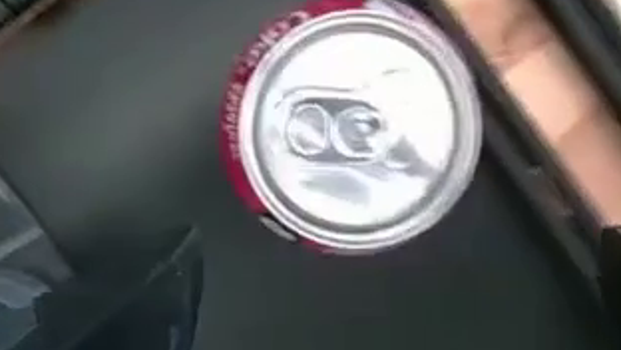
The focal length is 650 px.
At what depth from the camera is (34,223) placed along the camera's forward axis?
0.870 ft

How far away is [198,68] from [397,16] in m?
0.136

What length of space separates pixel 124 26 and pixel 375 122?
0.153 meters

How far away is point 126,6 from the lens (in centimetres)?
25.7

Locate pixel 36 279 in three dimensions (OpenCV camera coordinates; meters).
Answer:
(-0.105, 0.040, 0.255)

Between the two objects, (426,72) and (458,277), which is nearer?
(426,72)

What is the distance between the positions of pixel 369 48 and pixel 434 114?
21mm

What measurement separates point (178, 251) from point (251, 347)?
0.617ft

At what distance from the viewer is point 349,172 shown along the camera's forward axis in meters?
0.143

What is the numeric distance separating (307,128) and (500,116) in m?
0.140

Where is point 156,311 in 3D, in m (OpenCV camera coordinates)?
(-0.021, 0.019, 0.092)

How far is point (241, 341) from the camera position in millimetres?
276

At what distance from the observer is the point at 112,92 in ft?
0.857

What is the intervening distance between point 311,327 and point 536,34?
0.503ft

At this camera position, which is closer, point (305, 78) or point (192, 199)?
point (305, 78)

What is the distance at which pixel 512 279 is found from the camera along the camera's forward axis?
0.278m

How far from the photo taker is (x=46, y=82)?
0.259m

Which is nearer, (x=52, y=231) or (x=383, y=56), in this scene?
(x=383, y=56)

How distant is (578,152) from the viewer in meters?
0.267

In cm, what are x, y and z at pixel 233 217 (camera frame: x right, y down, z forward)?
(-3.1, 1.7, 26.9)

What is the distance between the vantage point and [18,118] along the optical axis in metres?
0.260
